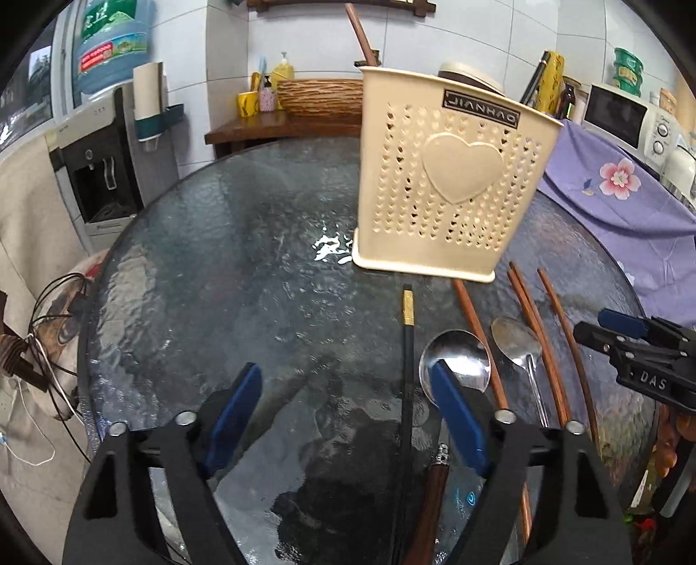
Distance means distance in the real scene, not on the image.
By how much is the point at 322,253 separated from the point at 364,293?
60mm

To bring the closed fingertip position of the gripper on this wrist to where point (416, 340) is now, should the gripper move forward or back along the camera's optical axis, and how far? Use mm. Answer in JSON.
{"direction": "forward", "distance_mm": 47}

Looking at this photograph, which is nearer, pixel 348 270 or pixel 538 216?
pixel 348 270

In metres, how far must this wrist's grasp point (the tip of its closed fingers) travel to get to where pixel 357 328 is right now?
0.053

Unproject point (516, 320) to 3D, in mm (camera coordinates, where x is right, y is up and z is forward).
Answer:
(143, -23, 193)

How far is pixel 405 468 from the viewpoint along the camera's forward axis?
11.7cm

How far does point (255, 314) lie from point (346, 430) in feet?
0.338

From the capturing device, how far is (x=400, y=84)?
11.7 cm

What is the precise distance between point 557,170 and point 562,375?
0.819m

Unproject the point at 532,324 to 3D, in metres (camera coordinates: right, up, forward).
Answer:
(0.155, -0.027, 0.185)

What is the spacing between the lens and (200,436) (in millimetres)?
63

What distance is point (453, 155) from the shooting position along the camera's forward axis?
145 mm

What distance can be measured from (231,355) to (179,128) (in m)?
0.942

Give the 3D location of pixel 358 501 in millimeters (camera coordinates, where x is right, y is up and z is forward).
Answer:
(6, -105, 104)

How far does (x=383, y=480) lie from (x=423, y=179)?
183 mm

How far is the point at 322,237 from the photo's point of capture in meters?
0.256

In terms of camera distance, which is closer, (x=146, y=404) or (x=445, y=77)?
(x=146, y=404)

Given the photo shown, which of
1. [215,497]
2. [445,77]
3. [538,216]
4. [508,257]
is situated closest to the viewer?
[215,497]

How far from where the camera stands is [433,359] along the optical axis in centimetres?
14.9

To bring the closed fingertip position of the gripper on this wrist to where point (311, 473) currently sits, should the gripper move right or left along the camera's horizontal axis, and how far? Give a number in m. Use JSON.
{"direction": "left", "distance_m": 0.018}

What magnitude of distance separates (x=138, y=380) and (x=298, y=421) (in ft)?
0.384

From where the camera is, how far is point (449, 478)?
0.111 meters

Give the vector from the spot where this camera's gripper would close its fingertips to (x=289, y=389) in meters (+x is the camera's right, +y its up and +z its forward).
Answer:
(-0.034, -0.022, 0.017)

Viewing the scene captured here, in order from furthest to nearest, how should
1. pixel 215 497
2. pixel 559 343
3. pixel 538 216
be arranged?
pixel 538 216
pixel 559 343
pixel 215 497

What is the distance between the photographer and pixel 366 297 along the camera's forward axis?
0.203 m

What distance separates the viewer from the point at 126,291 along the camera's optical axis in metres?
0.189
